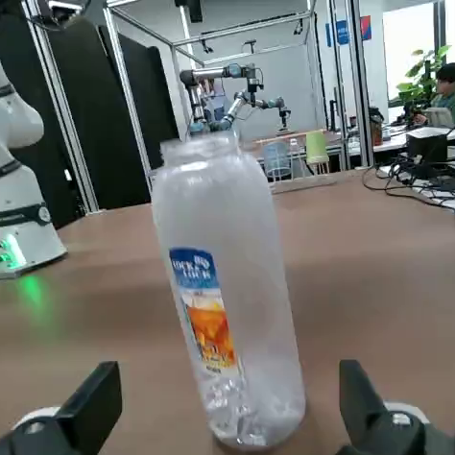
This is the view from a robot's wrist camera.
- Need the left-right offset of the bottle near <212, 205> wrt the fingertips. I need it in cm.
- Left: 2 cm
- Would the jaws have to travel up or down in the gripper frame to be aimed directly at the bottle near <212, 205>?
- Up
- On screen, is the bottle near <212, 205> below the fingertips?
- No
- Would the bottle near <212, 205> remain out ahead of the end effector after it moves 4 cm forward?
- Yes
